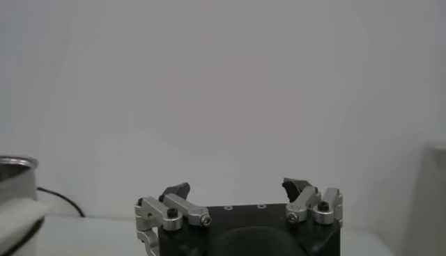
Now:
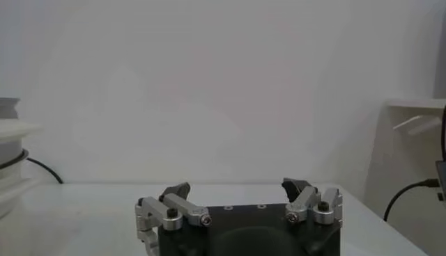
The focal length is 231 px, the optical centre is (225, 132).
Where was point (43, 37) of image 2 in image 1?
[68, 76]
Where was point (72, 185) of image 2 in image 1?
[94, 219]
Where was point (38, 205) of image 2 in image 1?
[59, 245]
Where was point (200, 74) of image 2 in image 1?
[220, 111]
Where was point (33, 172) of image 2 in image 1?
[57, 204]
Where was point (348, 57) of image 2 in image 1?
[383, 92]
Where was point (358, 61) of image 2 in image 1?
[395, 97]
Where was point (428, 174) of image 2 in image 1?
out of view
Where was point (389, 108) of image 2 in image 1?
[435, 149]
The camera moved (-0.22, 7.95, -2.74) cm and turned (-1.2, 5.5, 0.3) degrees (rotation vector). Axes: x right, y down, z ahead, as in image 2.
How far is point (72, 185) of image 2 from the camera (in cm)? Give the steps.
Match in image 1: (94, 219)
Lens distortion: small
With the camera's turn undone = (94, 219) rotated by (1.2, -5.5, -0.3) degrees = (65, 220)
Parallax in y = 220 − 185 = 35 px
Pixels from centre = 220 − 132 = 88 px
Depth = (focal length × move down − pixels from centre × move ahead) / parallax = (231 × 7.95 − 88 × (-2.74)) / 35 = (1836.45 − (-241.12)) / 35 = 2077.57 / 35 = 59.4 cm
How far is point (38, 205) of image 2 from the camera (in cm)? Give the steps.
Match in image 1: (59, 245)
Lens distortion: small
With the camera's turn undone = (59, 245) rotated by (1.2, -5.5, -0.3) degrees = (25, 249)
Parallax in y = 249 − 205 = 44 px
Pixels from centre = 249 − 132 = 117 px
Depth = (focal length × move down − pixels from centre × move ahead) / parallax = (231 × 7.95 − 117 × (-2.74)) / 44 = (1836.45 − (-320.58)) / 44 = 2157.03 / 44 = 49.0 cm
